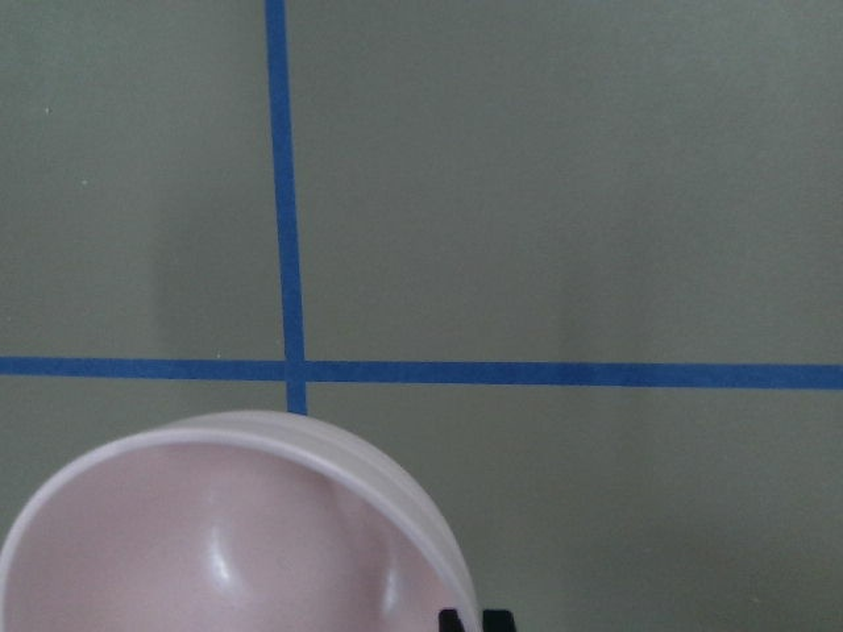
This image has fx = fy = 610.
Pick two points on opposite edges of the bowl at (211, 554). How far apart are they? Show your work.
Physical span ≈ 12.0 cm
Edge pixels: (16, 521), (445, 521)
Span in the image = 445 - 16 = 429 px
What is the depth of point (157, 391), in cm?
30.3
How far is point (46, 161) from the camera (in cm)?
30.9
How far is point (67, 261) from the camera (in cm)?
31.0
